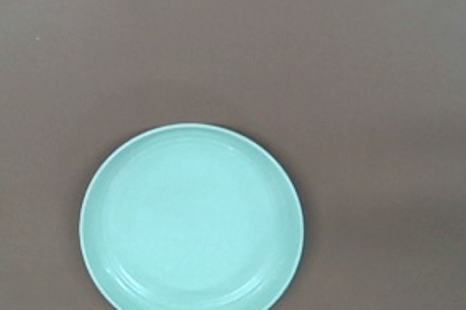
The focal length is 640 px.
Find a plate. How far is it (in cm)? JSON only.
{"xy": [192, 220], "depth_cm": 58.3}
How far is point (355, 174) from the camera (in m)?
0.573
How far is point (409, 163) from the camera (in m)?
0.569
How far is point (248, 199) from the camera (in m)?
0.575
